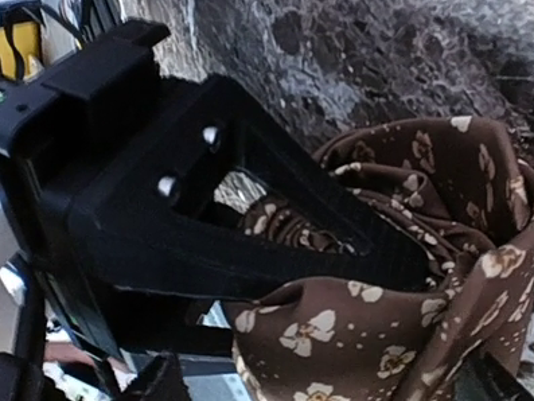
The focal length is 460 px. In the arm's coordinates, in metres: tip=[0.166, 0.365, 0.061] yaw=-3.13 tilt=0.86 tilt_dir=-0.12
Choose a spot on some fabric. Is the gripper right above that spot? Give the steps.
Fabric: pixel (350, 363)
Spot straight below the gripper: (323, 377)
Offset right in the image ≈ 0.009 m
Offset up in the image ≈ 0.012 m
Image right, in the arm's axes = (cos(yaw), sin(yaw)) = (cos(-3.13), sin(-3.13)) = (-1.000, -0.012)
Image up, in the arm's axes = (-sin(yaw), cos(yaw)) = (0.012, -1.000)
Move = offset right × image right + offset up × image up = 0.009 × (-1.000, -0.012) + 0.012 × (0.012, -1.000) = (-0.009, -0.012) m
Target = tip + move = (0.166, 0.365) + (-0.009, -0.012) = (0.157, 0.353) m
Distance to move = √((-0.009)² + (-0.012)²) = 0.015 m
Lined up (within 0.02 m)? 0.015 < 0.02, so yes
